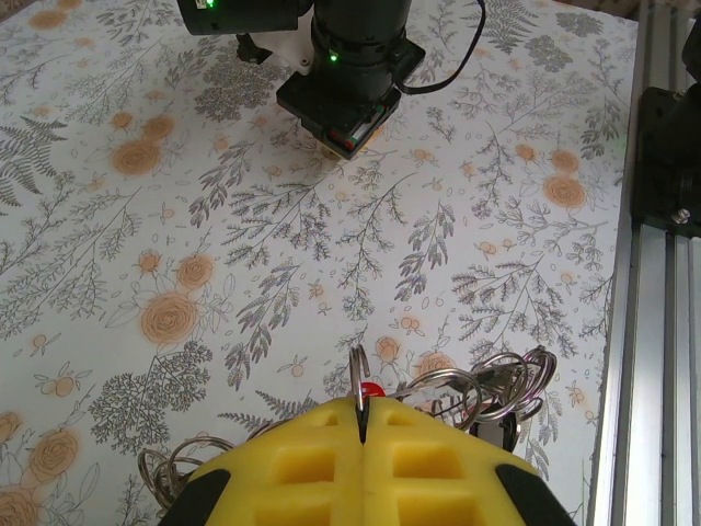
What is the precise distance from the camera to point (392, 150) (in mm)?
414

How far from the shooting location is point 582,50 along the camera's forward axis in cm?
52.0

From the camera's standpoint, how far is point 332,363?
0.302 m

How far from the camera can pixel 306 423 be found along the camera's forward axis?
79mm

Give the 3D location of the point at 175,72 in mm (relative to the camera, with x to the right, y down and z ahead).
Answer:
(-194, -207, 460)

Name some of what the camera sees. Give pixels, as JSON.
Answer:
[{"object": "keyring", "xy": [355, 373]}]

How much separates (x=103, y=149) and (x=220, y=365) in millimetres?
249

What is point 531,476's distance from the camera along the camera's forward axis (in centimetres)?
6.2

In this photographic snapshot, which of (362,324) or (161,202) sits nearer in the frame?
(362,324)

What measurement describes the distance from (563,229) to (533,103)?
170 mm

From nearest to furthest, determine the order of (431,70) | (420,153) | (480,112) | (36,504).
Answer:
(36,504), (420,153), (480,112), (431,70)

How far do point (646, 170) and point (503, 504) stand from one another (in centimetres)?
45.2

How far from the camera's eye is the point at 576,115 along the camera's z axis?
1.493ft

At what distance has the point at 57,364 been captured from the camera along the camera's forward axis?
292 millimetres

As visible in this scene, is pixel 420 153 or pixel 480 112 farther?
pixel 480 112

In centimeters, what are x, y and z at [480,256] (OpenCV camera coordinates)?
(10.5, -0.6, 35.5)

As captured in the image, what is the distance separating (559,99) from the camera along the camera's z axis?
46.8 cm

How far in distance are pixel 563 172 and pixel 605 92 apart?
15.1 centimetres
